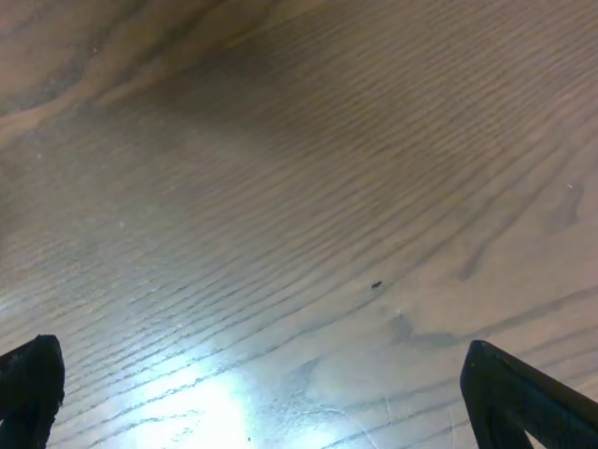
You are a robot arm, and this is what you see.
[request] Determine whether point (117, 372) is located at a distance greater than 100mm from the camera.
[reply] Yes
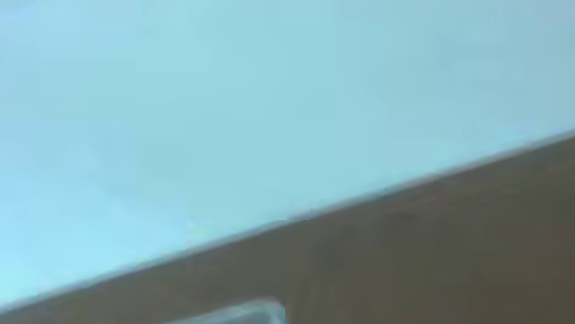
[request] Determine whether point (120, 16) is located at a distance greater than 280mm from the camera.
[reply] Yes
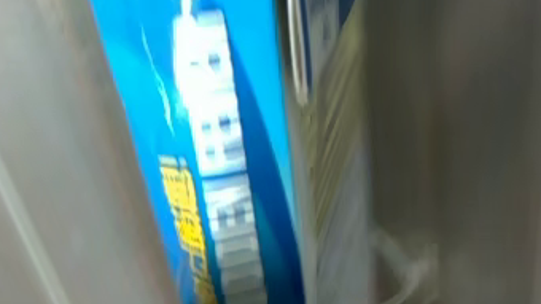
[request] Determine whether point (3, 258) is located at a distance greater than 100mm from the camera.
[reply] Yes
